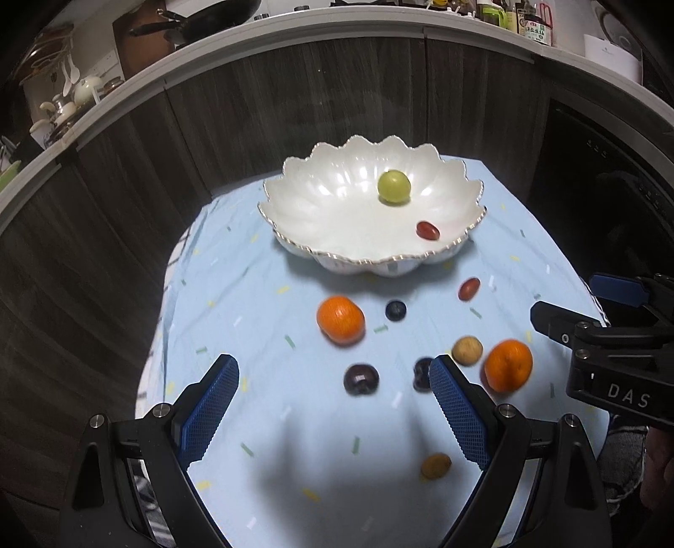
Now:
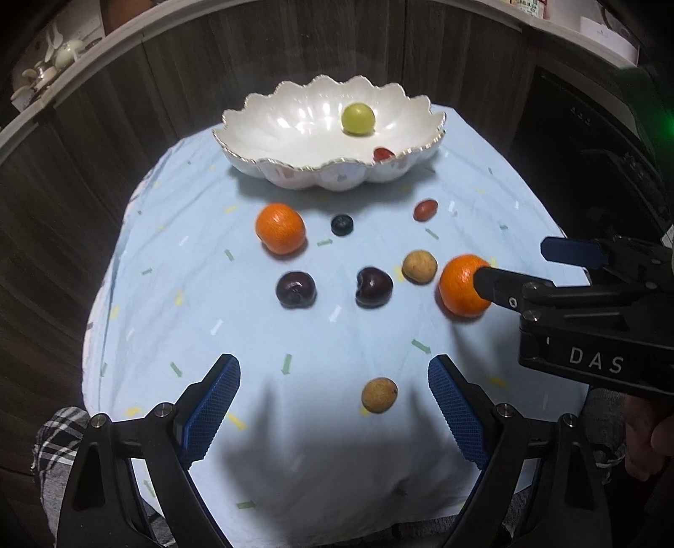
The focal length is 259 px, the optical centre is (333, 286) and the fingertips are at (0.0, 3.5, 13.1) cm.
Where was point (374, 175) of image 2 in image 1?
[425, 261]
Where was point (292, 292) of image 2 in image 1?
[360, 385]
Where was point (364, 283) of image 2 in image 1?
[423, 374]
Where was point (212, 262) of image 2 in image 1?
[273, 349]
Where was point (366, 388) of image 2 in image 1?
[425, 462]
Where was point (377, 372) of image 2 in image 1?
[435, 448]
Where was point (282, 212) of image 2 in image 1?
[344, 307]
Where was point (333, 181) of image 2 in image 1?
[387, 270]
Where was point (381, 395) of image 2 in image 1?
[437, 467]
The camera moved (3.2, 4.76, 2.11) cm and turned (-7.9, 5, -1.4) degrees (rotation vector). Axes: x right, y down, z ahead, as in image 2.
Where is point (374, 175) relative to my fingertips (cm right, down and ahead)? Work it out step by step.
In image 1: (425, 261)
Lens distortion: too large to triangulate
Estimated depth ~ 22.4 cm
Right of the camera ~ 3.8 cm
Down from the camera ~ -10.4 cm
From the fingertips = (right, down, depth) - fingertips = (3.8, -10.4, 22.4) - (0.0, 3.5, 13.1) = (3.8, -13.9, 9.3) cm
Would the fingertips close on that exact spot? no
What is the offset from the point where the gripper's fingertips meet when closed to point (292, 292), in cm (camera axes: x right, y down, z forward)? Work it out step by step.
In image 1: (360, 385)
Lens distortion: too large to triangulate
Estimated depth ~ 18.6 cm
Right of the camera = (x - centre x) * depth / focal length = (292 - 333) * 18.6 / 259 = -2.9 cm
Down from the camera = (y - centre y) * depth / focal length = (292 - 286) * 18.6 / 259 = 0.4 cm
From the fingertips = (right, down, depth) - fingertips = (-2.9, 0.4, 18.6) - (0.0, 3.5, 13.1) = (-2.9, -3.1, 5.5) cm
Would the fingertips close on that exact spot? no
